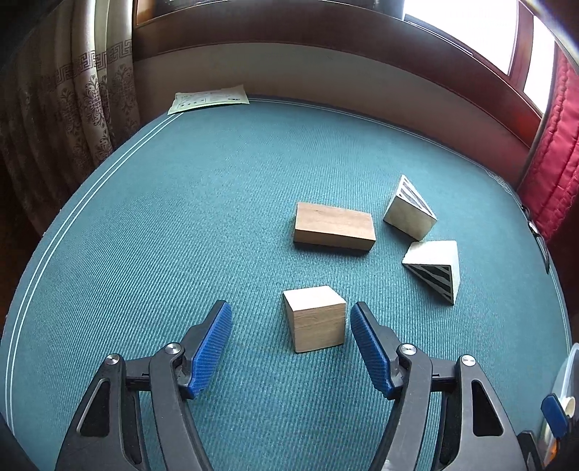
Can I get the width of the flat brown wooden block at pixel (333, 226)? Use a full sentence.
The flat brown wooden block at pixel (333, 226) is approximately 3.1 cm in width.
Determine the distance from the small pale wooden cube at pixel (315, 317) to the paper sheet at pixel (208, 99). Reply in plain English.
Straight-line distance, the small pale wooden cube at pixel (315, 317) to the paper sheet at pixel (208, 99): 40.3 cm.
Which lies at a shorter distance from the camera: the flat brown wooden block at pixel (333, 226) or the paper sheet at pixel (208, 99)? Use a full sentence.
For the flat brown wooden block at pixel (333, 226) versus the paper sheet at pixel (208, 99), closer to the camera is the flat brown wooden block.
